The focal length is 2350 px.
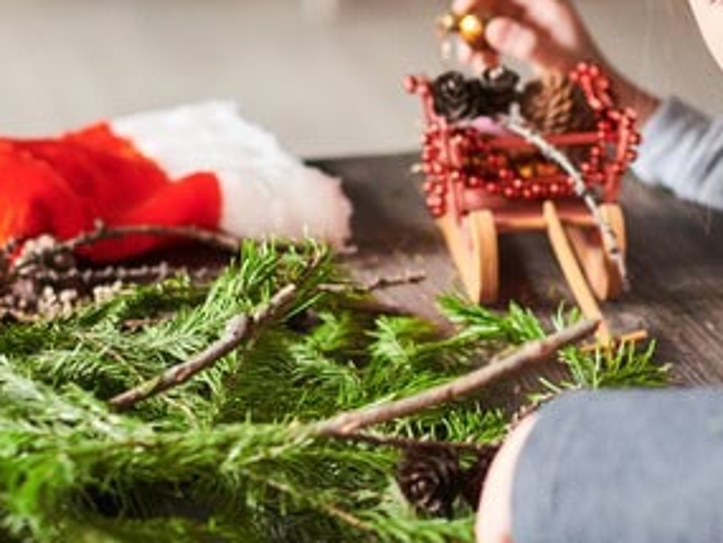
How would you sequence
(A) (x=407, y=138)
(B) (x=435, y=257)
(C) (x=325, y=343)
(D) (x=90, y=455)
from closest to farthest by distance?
(D) (x=90, y=455), (C) (x=325, y=343), (B) (x=435, y=257), (A) (x=407, y=138)

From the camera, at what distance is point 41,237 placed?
1344 millimetres

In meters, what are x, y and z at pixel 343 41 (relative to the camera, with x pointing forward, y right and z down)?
(4.33, -0.03, -0.42)

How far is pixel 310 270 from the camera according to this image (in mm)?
1221

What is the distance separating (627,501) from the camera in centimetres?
84

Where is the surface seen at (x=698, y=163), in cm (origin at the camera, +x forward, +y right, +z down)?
(152, 22, -7)

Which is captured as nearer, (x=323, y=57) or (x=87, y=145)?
(x=87, y=145)

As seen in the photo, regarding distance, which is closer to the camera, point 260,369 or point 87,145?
point 260,369

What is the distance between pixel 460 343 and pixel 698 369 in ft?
0.42

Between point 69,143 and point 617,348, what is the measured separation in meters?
0.42

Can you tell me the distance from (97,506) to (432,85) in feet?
1.52

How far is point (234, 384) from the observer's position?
1.13 m

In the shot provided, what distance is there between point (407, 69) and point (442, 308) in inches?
113

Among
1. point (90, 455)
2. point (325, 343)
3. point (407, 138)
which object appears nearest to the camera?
point (90, 455)

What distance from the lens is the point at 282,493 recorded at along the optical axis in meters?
1.03

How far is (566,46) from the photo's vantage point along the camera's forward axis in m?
1.47

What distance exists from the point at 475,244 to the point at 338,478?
325 millimetres

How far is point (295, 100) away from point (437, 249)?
2.56 m

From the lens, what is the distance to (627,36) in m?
4.09

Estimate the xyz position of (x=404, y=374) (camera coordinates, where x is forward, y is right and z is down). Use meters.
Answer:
(1.16, 0.02, 0.05)

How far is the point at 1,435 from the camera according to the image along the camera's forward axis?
1.00 meters

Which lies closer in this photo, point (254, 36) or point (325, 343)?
point (325, 343)

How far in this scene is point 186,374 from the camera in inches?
43.3
